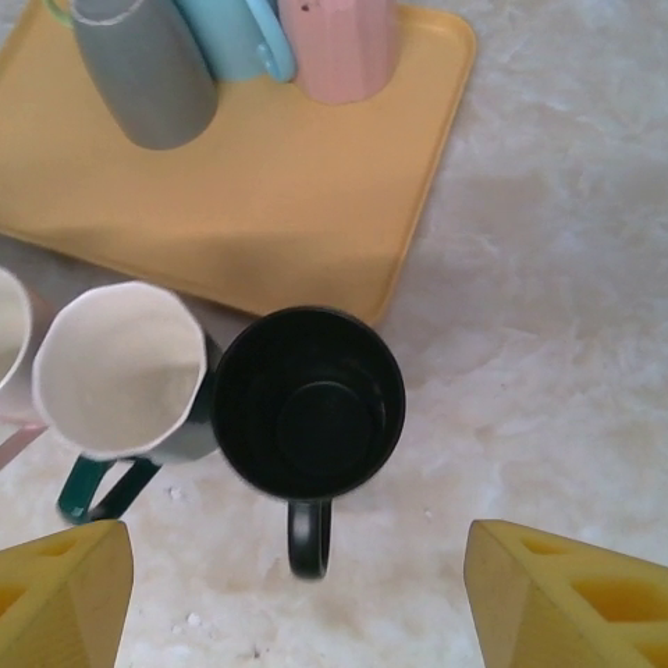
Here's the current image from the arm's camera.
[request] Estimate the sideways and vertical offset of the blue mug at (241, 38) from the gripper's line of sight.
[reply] Left: 0.038 meters, up: 0.098 meters
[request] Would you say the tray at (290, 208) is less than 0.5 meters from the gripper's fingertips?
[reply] Yes
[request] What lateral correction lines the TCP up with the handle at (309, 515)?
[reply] Right: 0.006 meters
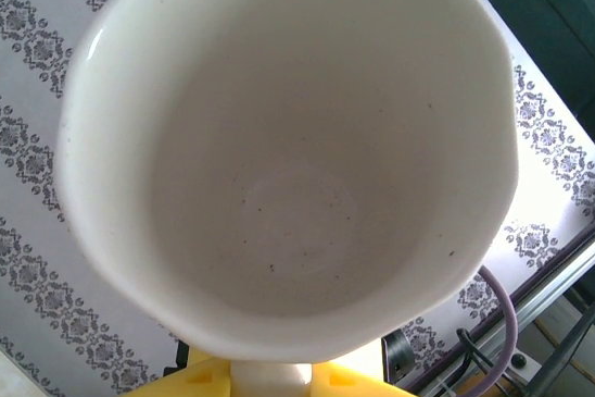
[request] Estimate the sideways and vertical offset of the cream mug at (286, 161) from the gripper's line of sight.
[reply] Right: 0.004 meters, up: 0.032 meters
